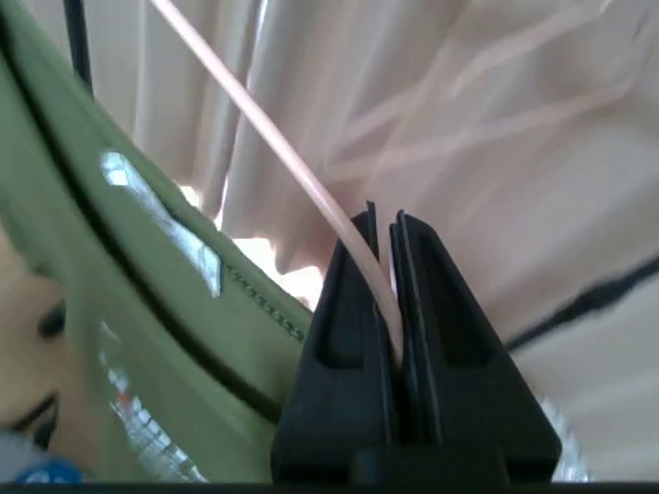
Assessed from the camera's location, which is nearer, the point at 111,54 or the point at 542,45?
the point at 542,45

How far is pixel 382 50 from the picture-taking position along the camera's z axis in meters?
0.64

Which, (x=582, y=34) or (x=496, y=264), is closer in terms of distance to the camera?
(x=582, y=34)

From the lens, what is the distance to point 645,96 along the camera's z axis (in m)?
0.53

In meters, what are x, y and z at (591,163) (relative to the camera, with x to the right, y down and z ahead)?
(0.384, -0.122, 0.628)

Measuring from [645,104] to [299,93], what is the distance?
51.2 cm

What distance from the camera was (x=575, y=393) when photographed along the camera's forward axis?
1.04 meters

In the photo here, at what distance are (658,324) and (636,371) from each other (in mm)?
171

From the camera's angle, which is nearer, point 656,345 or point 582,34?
point 582,34

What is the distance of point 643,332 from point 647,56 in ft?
1.93

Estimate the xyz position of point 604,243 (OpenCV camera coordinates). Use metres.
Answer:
(0.472, -0.006, 0.732)

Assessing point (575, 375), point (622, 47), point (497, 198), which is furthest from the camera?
point (575, 375)

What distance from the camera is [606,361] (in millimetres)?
956

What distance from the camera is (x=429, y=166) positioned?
0.77 metres

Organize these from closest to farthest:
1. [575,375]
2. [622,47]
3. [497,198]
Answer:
[622,47]
[497,198]
[575,375]

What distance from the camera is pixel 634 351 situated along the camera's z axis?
2.946 ft

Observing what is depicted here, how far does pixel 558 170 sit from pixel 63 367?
1040 mm

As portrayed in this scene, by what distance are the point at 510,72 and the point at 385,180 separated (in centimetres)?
30.0

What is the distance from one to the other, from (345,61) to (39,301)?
85.6cm

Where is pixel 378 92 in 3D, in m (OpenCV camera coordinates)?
(0.078, -0.244, 0.698)

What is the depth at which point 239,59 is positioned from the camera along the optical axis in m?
0.76

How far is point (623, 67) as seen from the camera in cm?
51.8

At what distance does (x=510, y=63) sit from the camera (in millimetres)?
580
